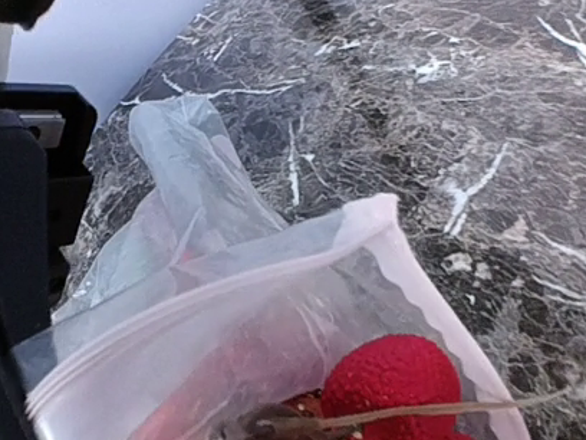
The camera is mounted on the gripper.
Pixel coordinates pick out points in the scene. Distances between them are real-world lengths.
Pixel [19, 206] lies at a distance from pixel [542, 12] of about 36.8 cm.
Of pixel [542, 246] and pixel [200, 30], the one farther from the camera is pixel [200, 30].
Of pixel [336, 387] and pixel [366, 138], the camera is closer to pixel [336, 387].
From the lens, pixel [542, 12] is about 31.7 cm away.
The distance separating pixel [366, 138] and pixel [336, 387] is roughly 23.3 cm.
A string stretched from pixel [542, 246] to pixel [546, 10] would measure 19.7 cm.
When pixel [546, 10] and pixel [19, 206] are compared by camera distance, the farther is pixel [546, 10].
